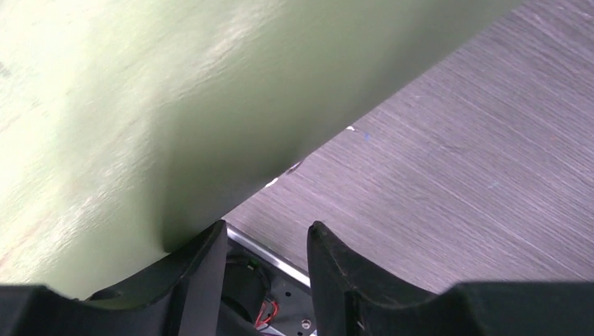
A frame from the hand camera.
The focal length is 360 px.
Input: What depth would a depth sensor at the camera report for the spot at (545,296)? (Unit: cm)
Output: 3cm
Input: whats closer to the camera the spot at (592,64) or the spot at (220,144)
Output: the spot at (220,144)
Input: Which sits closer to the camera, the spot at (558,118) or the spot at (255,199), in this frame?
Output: the spot at (558,118)
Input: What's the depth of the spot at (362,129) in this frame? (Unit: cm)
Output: 31cm
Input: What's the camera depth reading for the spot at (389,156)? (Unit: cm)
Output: 32cm
